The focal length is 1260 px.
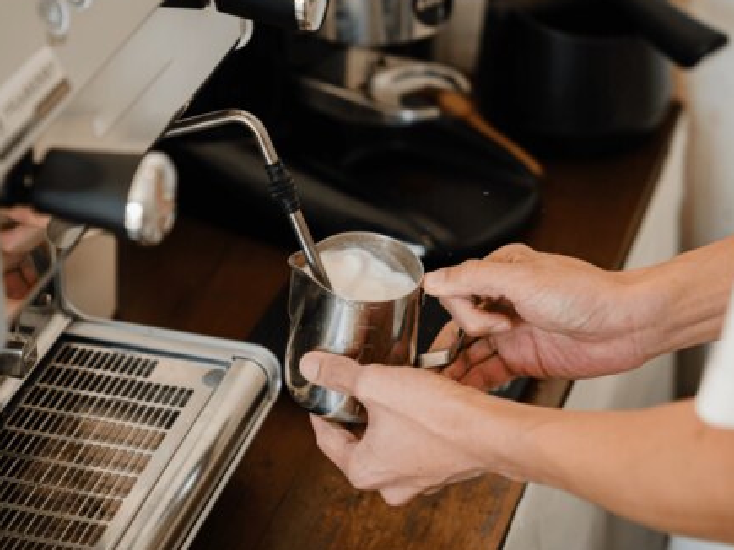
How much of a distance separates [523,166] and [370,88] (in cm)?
18

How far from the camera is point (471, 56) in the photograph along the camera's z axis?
1489 millimetres

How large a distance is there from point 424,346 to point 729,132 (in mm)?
733

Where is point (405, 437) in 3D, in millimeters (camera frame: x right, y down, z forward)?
(23, 96, 739)

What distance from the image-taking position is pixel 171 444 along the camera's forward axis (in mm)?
785

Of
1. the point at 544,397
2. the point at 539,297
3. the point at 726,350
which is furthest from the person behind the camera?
the point at 544,397

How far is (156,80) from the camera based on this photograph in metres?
0.66

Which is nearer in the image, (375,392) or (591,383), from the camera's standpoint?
(375,392)

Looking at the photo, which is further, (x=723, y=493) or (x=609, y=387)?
(x=609, y=387)

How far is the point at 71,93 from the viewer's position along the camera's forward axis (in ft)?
1.81

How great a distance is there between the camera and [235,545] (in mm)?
850

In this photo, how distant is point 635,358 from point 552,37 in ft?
1.50

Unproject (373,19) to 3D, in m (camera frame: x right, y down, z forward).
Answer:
(0.01, -0.23, 1.14)

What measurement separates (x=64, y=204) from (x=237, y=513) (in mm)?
397

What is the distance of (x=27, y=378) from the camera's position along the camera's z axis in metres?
0.83

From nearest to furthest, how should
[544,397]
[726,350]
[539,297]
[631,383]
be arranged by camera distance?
[726,350] → [539,297] → [544,397] → [631,383]

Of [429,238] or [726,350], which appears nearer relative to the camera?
[726,350]

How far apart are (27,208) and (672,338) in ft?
1.55

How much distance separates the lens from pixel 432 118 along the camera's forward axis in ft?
4.06

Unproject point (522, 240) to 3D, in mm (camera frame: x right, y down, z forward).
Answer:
(144, -32, 1170)

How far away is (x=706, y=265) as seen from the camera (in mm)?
819

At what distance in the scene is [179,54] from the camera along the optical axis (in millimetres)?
688

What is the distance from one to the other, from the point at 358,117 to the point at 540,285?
17.3 inches
